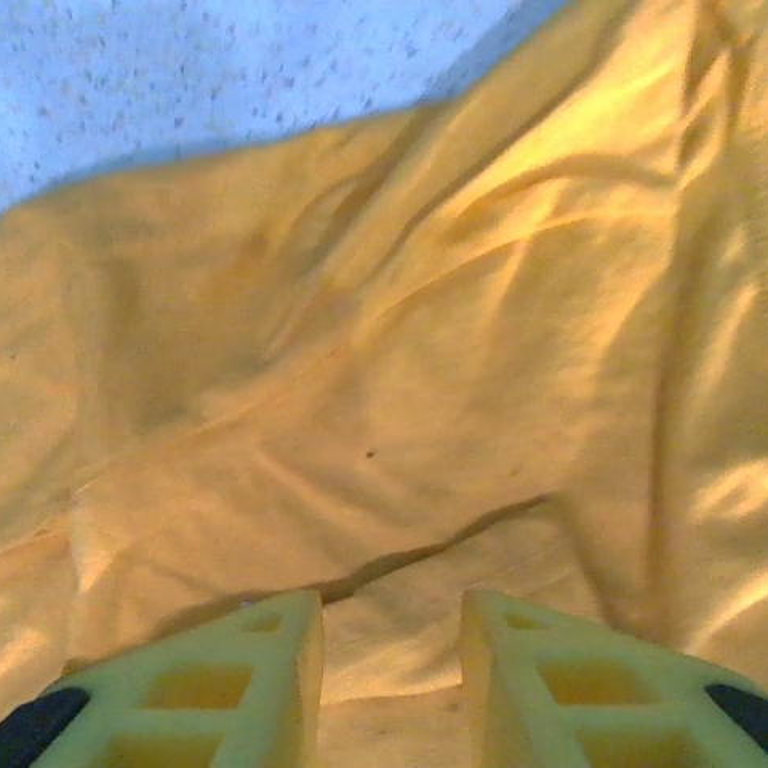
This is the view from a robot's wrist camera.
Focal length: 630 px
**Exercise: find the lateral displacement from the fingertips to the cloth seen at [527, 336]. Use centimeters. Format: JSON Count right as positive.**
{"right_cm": 4.3}

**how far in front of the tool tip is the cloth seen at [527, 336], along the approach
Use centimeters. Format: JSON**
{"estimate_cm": 11.1}

